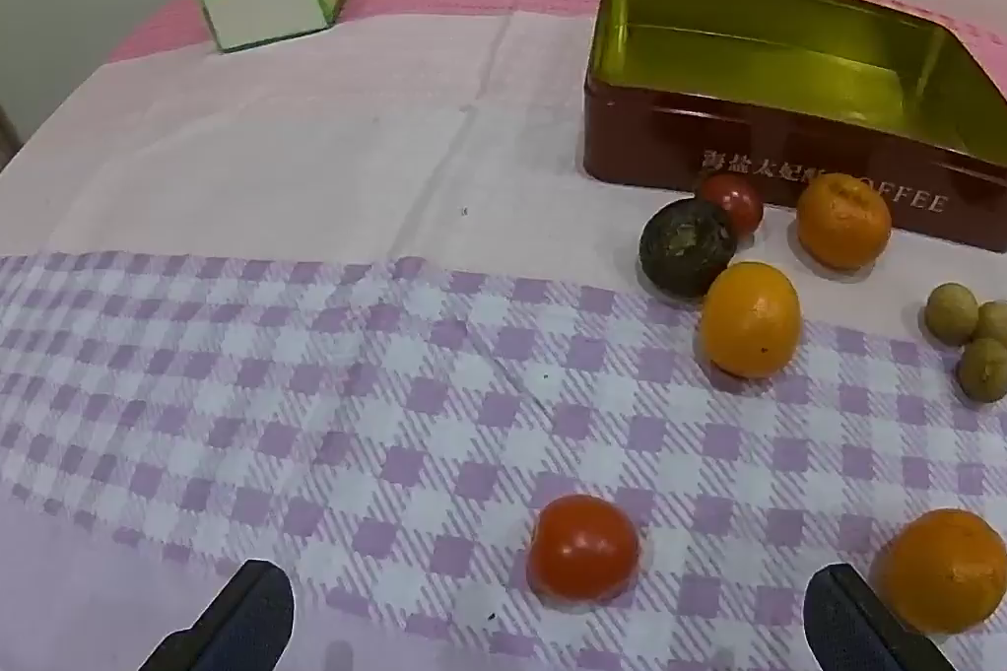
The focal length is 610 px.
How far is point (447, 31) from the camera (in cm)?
35.4
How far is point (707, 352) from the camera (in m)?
0.201
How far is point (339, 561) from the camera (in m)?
0.178
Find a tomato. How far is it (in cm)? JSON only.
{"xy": [581, 547], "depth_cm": 15.9}
